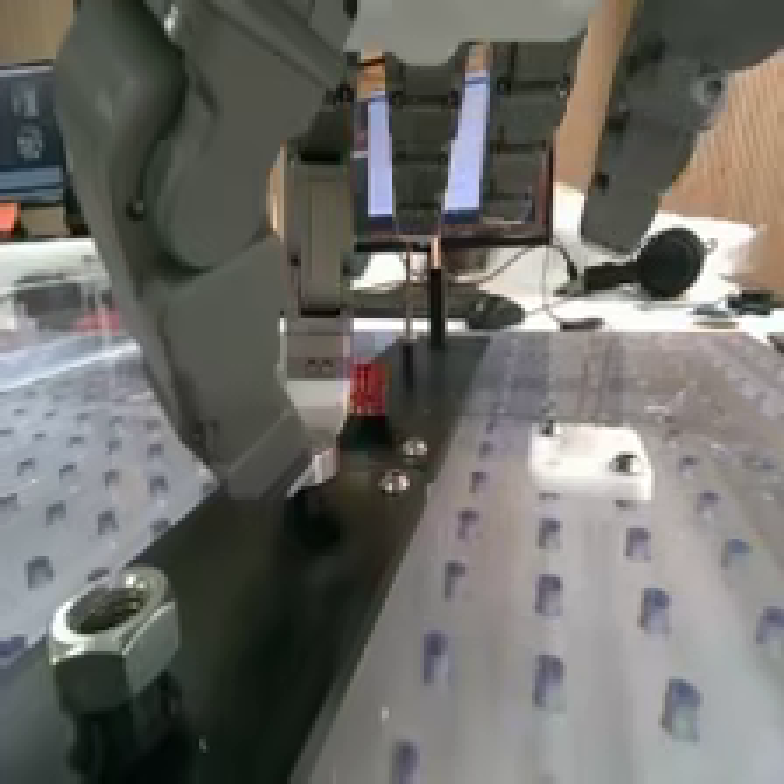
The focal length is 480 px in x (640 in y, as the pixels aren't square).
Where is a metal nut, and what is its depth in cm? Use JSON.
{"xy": [106, 642], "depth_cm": 7.5}
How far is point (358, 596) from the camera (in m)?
0.111
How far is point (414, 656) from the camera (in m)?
0.104
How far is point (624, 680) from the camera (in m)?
0.095
